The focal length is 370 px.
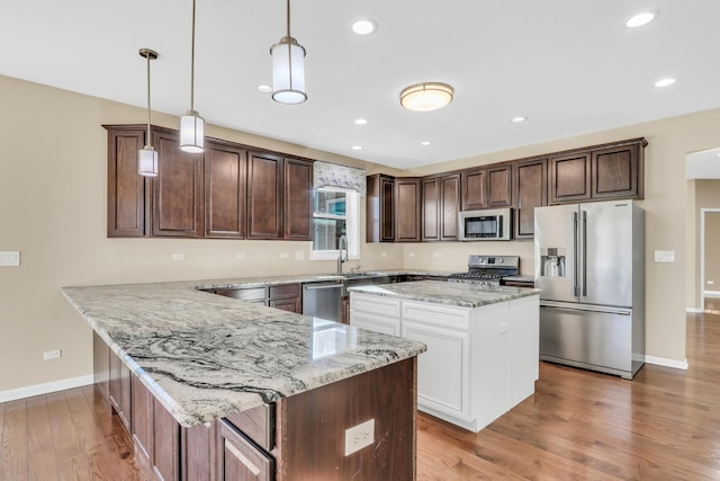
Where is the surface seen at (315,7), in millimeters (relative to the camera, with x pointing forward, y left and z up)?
(2117, 254, 1330)

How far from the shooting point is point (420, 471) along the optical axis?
6.88 feet

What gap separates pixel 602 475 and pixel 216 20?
3437 mm

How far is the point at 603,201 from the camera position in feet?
13.4

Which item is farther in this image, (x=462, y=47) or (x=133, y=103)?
(x=133, y=103)

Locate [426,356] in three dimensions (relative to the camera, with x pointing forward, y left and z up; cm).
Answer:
(268, -48, -84)

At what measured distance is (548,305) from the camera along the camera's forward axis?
412 centimetres

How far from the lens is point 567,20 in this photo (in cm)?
225

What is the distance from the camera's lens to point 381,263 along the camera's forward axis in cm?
614

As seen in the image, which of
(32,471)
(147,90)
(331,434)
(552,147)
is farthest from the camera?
(552,147)

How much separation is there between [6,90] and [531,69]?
4214 mm

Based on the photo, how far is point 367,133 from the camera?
4.50 meters

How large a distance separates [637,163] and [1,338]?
6133 millimetres

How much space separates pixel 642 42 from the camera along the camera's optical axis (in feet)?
8.12

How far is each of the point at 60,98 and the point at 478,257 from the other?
5.10m

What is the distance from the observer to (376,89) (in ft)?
10.6

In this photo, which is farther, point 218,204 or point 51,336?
point 218,204

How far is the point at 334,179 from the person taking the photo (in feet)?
17.2

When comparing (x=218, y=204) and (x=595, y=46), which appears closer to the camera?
(x=595, y=46)

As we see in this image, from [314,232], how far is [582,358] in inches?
139

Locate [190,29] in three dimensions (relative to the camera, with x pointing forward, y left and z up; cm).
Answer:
(236, 108, 134)

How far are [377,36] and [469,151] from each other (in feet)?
10.7

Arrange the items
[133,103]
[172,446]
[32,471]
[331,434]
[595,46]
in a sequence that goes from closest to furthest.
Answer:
[331,434]
[172,446]
[32,471]
[595,46]
[133,103]
